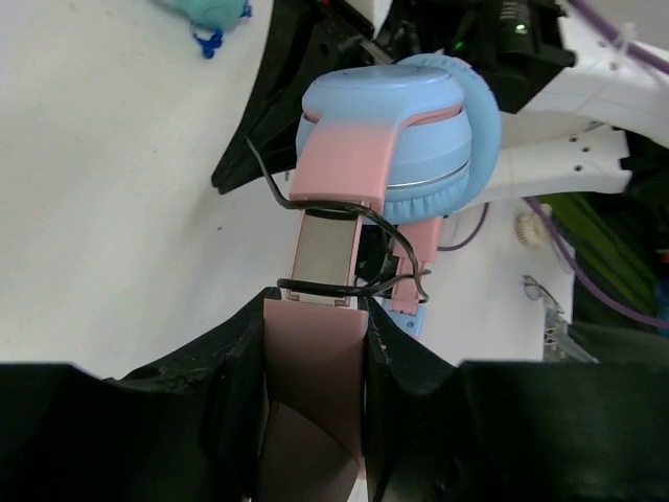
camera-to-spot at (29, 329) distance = 36 centimetres.
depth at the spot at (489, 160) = 18 centimetres.
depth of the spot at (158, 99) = 49 centimetres.
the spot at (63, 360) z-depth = 37 centimetres.
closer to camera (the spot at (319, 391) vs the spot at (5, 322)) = The spot at (319, 391).
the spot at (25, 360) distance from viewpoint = 36 centimetres.
